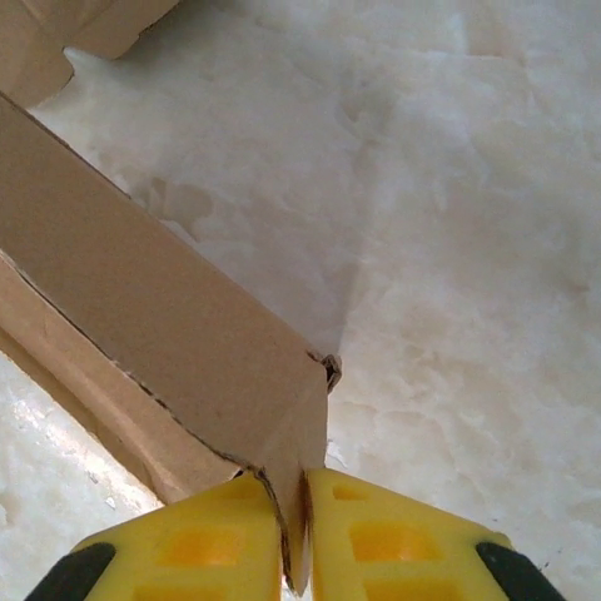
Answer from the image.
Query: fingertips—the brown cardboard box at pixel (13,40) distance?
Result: The brown cardboard box at pixel (13,40) sits 33.0 cm from the gripper's fingertips.
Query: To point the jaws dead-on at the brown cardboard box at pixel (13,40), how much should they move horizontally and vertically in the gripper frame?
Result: To line the gripper up with the brown cardboard box at pixel (13,40) in its own frame, it should move 17.0 cm to the left and 8.9 cm up.
